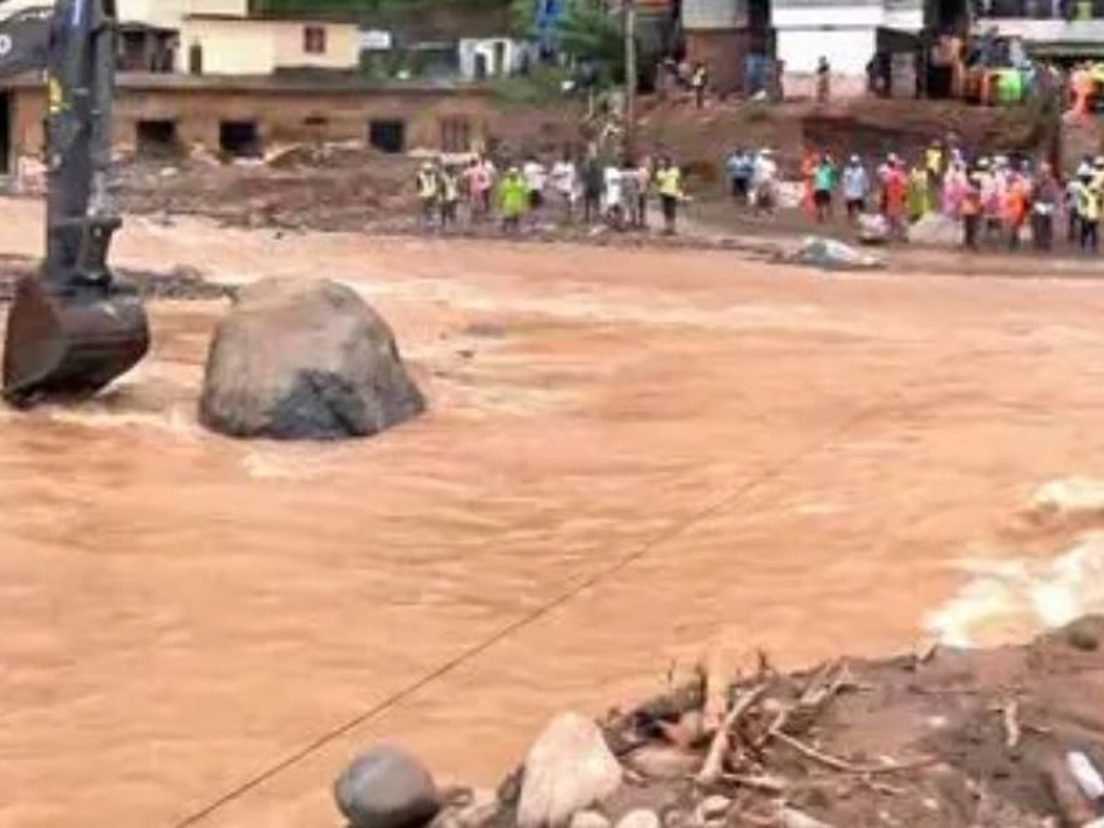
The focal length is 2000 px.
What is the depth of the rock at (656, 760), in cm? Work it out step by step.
Edges: (622, 758), (699, 765)
Real span ≈ 29.0 cm
Span in pixels = √((699 − 622)² + (765 − 758)²) = 77 px
Distance = focal length × real span / span in pixels = 2000 × 29.0 / 77 = 753.2 cm
